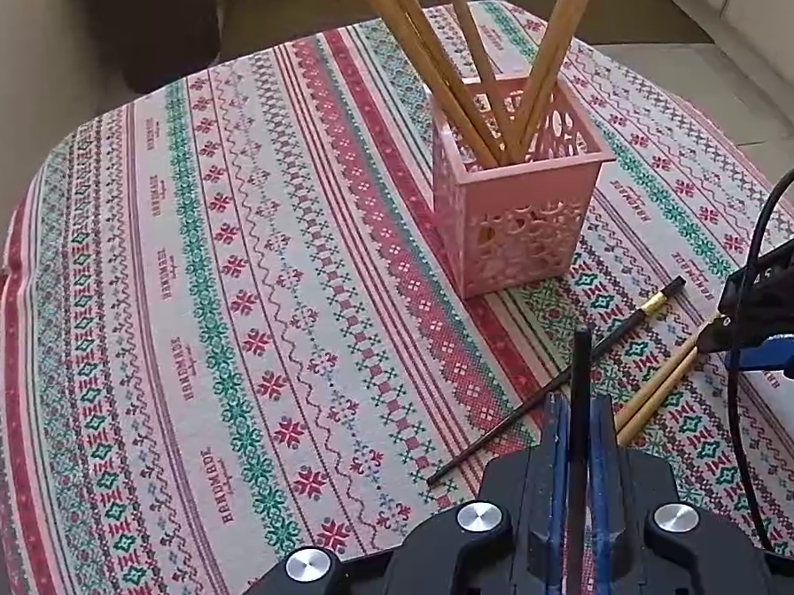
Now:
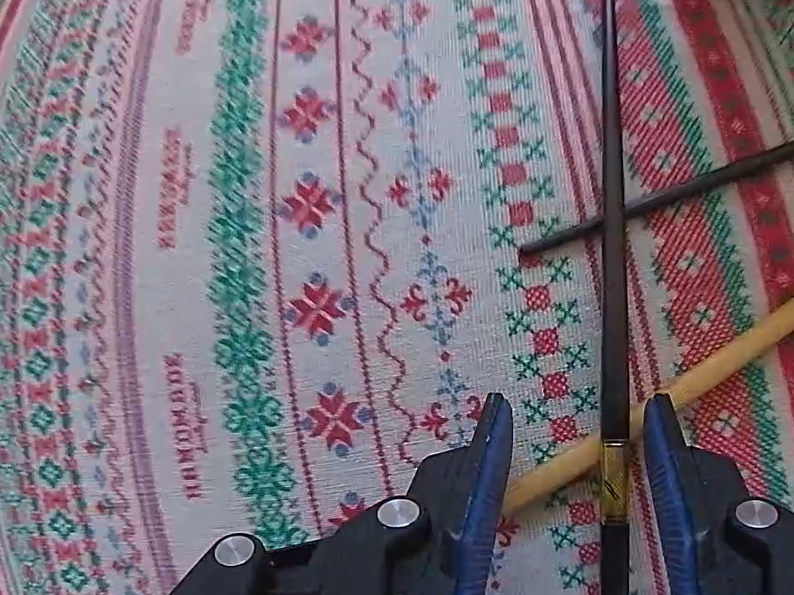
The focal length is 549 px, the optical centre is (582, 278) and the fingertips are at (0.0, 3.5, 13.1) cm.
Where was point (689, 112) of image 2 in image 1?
[494, 381]
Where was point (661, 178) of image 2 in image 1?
[488, 423]
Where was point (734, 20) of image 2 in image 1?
[506, 312]
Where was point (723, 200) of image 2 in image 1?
[524, 425]
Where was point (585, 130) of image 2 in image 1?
[440, 409]
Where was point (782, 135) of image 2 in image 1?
[549, 376]
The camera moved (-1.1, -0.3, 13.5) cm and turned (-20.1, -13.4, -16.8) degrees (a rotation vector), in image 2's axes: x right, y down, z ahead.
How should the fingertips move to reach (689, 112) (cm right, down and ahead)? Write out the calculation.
In image 1: (494, 381)
Lens distortion: too large to triangulate
Depth ≈ 15.7 cm
Right of the camera ≈ 3.2 cm
Down from the camera ≈ -5.0 cm
From the fingertips = (right, down, depth) - fingertips = (3.2, -5.0, 15.7) - (0.0, 3.5, 13.1) = (3.2, -8.5, 2.6) cm
If I closed now, would that point be between the fingertips? no
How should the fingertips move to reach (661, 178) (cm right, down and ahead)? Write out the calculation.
In image 1: (488, 423)
Lens distortion: too large to triangulate
Depth ≈ 15.1 cm
Right of the camera = (x - centre x) * depth / focal length = (661 - 582) * 15.1 / 549 = 2.2 cm
Down from the camera = (y - centre y) * depth / focal length = (178 - 278) * 15.1 / 549 = -2.8 cm
From the fingertips = (right, down, depth) - fingertips = (2.2, -2.8, 15.1) - (0.0, 3.5, 13.1) = (2.2, -6.3, 2.0) cm
If I closed now, would that point be between the fingertips? no
